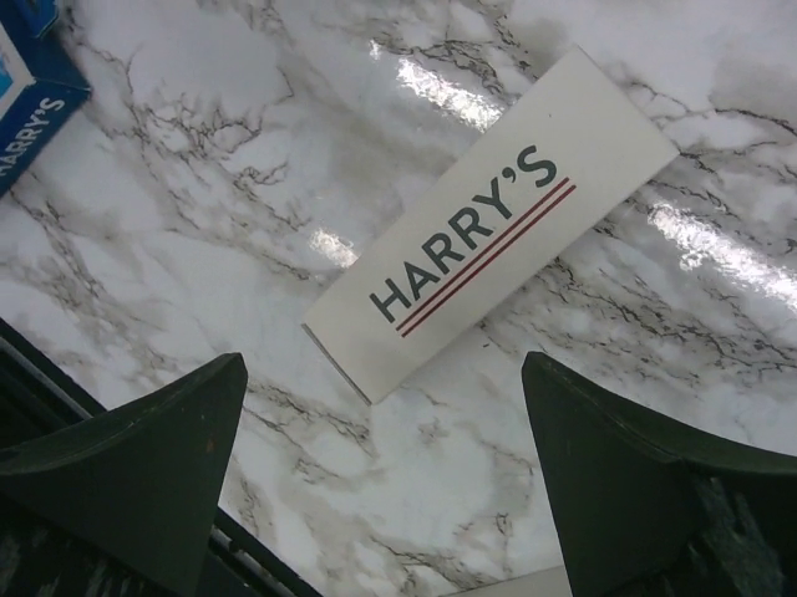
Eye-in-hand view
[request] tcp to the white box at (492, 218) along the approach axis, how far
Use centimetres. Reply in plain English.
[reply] Something like 7.2cm.
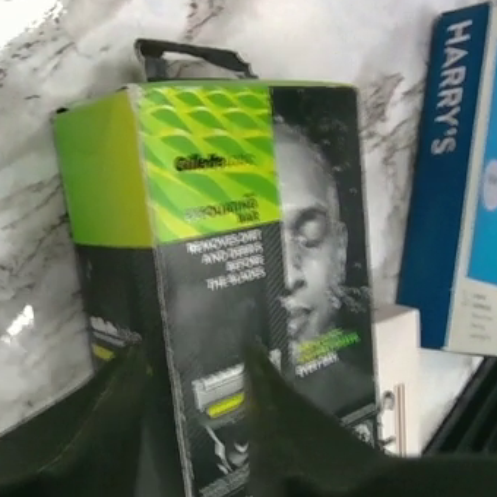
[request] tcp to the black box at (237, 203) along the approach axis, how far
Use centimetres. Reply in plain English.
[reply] Something like 5.0cm.
